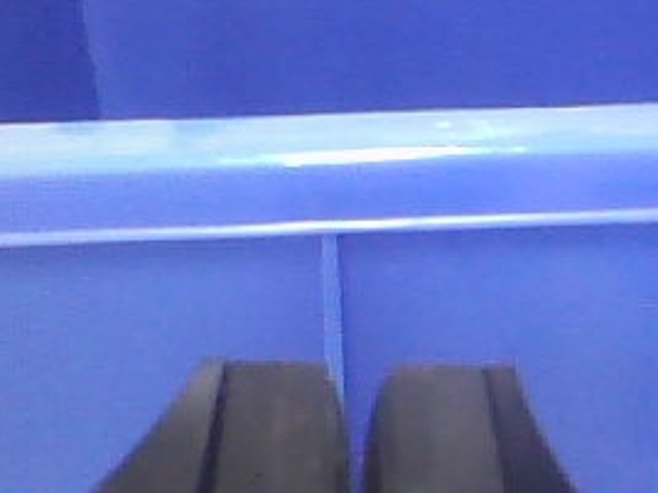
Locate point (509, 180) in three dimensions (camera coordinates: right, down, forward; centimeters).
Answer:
(2.9, -1.1, 19.4)

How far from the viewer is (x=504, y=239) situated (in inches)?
8.29

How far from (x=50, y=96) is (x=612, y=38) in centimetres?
24.3

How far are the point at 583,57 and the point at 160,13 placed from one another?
188mm

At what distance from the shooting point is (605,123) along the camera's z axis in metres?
0.197

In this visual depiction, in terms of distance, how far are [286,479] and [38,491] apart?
156 millimetres

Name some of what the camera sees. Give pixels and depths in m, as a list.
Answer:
- blue bin [541, 145]: 0.191 m

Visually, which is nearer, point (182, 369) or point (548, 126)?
point (548, 126)

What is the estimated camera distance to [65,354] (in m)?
0.227

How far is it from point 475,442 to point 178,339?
0.122m

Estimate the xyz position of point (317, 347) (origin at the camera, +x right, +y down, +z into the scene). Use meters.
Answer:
(-0.002, 0.019, 0.227)

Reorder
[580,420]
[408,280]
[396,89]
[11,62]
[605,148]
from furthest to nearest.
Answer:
[396,89], [11,62], [580,420], [408,280], [605,148]

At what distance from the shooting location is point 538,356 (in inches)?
9.00

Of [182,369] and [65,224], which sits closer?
[65,224]

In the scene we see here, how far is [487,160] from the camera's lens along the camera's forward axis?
0.629ft

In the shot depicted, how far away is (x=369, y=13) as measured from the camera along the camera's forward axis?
1.732 feet

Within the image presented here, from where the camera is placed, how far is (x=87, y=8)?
531 mm

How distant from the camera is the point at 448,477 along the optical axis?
0.341 ft
